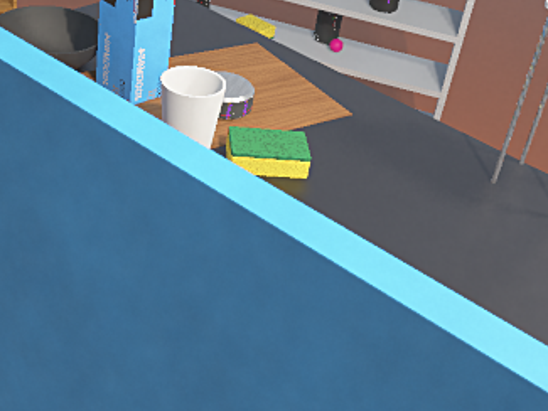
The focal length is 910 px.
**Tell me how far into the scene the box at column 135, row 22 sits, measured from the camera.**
1.175 m.

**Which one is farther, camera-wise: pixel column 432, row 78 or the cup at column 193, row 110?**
Pixel column 432, row 78.

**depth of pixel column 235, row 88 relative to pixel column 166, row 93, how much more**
0.189 m.

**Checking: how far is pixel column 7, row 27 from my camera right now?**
1.306 m.

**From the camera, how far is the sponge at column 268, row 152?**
1.143 m.

